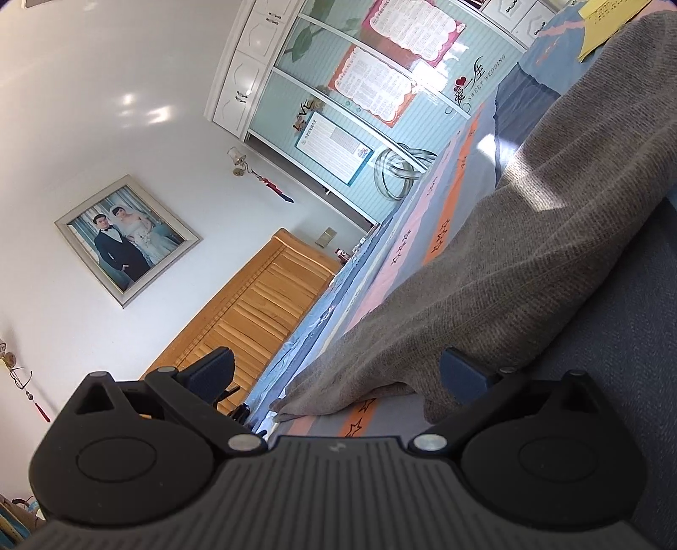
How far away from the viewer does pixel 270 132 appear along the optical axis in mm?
2794

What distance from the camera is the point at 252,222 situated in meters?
2.47

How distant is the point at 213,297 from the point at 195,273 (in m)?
0.32

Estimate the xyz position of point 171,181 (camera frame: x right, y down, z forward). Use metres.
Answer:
(-1.405, -0.782, 2.282)

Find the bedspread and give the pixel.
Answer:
[405, 253]

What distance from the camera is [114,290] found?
64.27 inches

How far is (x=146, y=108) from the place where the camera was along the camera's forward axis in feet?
6.74

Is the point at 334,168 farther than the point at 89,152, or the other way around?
the point at 334,168

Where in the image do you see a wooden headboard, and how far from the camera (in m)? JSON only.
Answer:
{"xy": [245, 313], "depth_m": 1.826}

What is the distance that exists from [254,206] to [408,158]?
134.0cm

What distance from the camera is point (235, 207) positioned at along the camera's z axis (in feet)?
8.08

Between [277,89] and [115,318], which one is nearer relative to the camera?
[115,318]

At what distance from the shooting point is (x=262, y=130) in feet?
9.21

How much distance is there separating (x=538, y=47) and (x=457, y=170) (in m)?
0.65

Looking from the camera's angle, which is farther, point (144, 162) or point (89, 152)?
point (144, 162)

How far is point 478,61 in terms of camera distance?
170.2cm

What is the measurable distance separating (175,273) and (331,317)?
139.0 cm

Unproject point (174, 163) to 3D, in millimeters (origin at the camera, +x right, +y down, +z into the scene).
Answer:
(-1465, -991, 2394)

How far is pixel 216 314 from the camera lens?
1.75 metres
